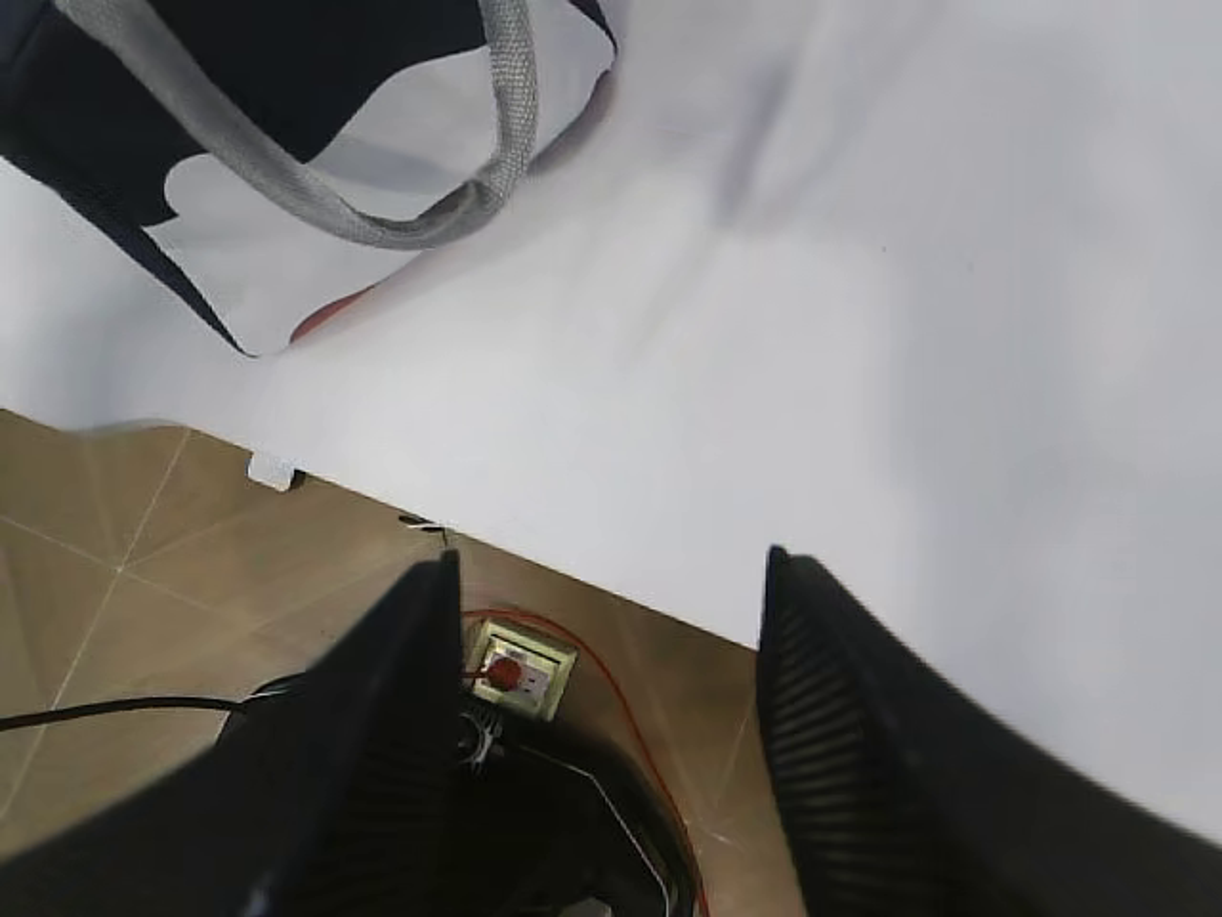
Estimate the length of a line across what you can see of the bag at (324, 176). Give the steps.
True span ≈ 16.3 cm
Edge pixels: (31, 176), (520, 176)
Span in pixels = 520 − 31 = 489 px
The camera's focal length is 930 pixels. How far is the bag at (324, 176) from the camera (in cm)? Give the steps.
Distance from the camera = focal length × true span / span in pixels = 930 × 16.3 / 489 = 31.0 cm
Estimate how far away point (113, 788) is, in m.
1.25
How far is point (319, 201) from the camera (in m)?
0.31
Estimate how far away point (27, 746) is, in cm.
128.0
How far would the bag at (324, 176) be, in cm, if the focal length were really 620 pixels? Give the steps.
Distance from the camera = focal length × true span / span in pixels = 620 × 16.3 / 489 = 20.7 cm
